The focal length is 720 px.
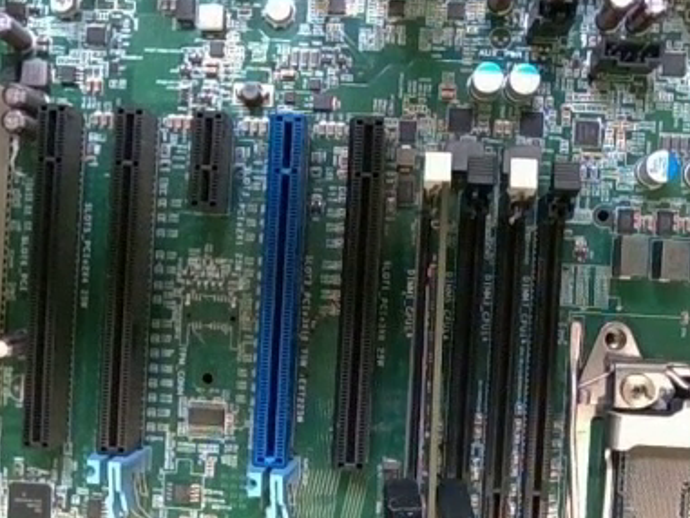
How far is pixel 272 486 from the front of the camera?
0.570ft

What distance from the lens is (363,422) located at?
18.3 cm

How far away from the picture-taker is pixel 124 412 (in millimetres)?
183

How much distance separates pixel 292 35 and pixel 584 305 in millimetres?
106

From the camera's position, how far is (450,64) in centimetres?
19.1

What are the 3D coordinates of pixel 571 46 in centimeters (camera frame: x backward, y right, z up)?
(-18.9, 6.0, 5.6)

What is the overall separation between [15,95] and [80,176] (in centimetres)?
2.5

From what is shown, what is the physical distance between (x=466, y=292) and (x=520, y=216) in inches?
0.94

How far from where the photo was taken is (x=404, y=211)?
0.621 feet

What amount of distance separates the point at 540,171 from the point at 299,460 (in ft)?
0.33

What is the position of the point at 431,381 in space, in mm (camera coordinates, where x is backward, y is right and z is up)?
(-183, 23, -32)

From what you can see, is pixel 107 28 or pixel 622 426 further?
pixel 107 28

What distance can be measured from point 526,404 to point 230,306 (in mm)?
82

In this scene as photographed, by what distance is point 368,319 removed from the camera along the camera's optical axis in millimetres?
185

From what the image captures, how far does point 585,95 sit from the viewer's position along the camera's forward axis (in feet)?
0.62

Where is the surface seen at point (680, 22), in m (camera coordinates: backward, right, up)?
(-0.188, 0.088, 0.062)

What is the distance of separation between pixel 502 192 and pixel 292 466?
8.9cm

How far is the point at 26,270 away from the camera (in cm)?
19.5

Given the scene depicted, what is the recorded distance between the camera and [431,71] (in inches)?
7.54
